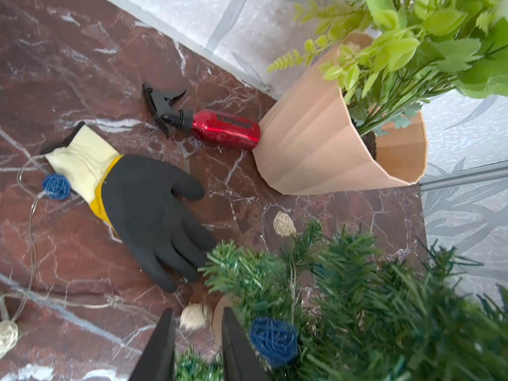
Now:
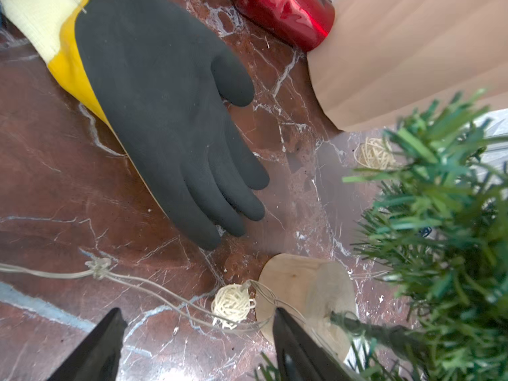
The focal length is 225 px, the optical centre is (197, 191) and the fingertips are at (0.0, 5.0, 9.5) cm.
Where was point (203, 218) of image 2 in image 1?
[166, 277]
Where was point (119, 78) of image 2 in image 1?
[120, 212]
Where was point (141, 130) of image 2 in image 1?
[131, 235]
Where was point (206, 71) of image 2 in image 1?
[168, 193]
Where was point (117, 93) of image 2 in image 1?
[119, 219]
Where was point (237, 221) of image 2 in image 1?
[192, 274]
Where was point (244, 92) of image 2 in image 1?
[196, 194]
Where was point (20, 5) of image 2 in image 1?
[77, 182]
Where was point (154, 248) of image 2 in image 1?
[143, 291]
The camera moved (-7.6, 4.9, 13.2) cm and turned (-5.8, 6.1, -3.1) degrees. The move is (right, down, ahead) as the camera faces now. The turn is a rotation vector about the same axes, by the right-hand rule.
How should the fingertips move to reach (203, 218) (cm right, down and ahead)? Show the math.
In image 1: (166, 277)
Lens distortion: small
With the camera's turn undone = (166, 277) rotated by (5.8, -6.1, 3.1) degrees = (139, 251)
Disparity in x = 139 - 203 = -64 px
Pixels from centre = 139 - 197 = -58 px
Depth = (focal length * move right - pixels from centre * move ahead) / disparity = (225 * (-7.6) - (-58) * 13.2) / (-64) = (-1710 - (-765.6)) / (-64) = -944.4 / (-64) = 14.8 cm
Right of the camera = (x - centre x) * depth / focal length = (203 - 197) * 14.8 / 225 = 0.4 cm
Down from the camera = (y - centre y) * depth / focal length = (218 - 191) * 14.8 / 225 = 1.8 cm
Offset = (right, down, depth) - fingertips = (0.4, 1.8, 14.8) - (0.0, 5.0, 9.5) = (0.4, -3.2, 5.3) cm
Between the fingers? no
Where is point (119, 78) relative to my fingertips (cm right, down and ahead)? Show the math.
In image 1: (120, 212)
Lens distortion: small, but non-square pixels can throw off triangulation
Depth by eye ~ 12.4 cm
Right of the camera ~ -4.3 cm
Down from the camera ~ -5.8 cm
Offset = (right, down, depth) - fingertips = (-4.3, -5.8, 12.4) - (0.0, 5.0, 9.5) = (-4.3, -10.8, 2.9) cm
Between the fingers? no
